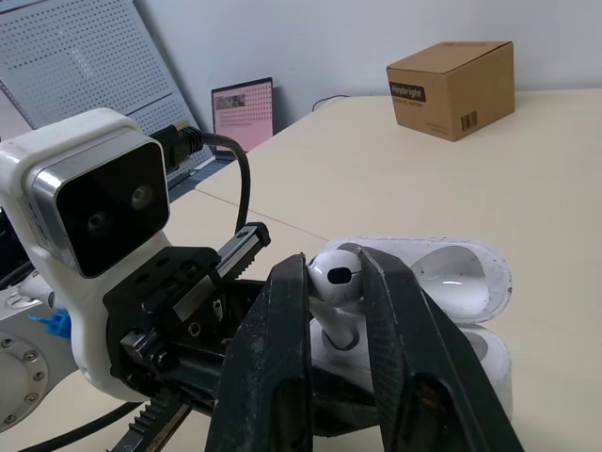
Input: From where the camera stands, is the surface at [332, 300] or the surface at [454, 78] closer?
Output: surface at [332, 300]
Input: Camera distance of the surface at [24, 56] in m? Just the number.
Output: 1.029
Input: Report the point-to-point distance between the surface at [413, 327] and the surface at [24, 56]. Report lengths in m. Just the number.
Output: 1.346
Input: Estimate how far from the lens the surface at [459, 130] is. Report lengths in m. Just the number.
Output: 0.501
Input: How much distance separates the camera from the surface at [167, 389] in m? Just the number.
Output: 0.128
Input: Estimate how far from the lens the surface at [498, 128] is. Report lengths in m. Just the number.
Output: 0.495
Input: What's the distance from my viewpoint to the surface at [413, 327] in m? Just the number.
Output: 0.065
